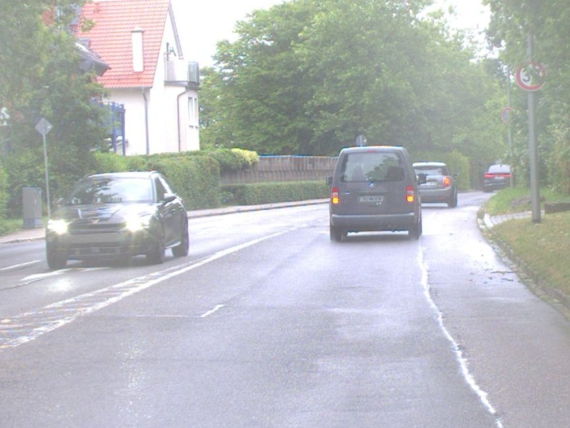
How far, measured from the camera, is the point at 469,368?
1729cm

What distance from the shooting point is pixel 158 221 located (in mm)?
35275

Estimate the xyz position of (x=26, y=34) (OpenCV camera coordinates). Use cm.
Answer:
(-481, -331, 4224)

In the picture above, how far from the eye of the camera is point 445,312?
23.0 m

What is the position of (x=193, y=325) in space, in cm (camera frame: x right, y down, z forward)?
(-84, 103, 2097)

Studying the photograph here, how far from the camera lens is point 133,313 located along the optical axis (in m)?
22.8

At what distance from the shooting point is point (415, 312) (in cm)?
2309

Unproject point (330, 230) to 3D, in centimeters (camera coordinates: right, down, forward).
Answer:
(88, 32, 4340)

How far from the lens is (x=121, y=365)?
17.0 m

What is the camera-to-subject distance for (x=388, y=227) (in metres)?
43.2

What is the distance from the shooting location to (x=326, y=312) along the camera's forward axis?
23057mm

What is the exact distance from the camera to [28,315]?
2329 cm
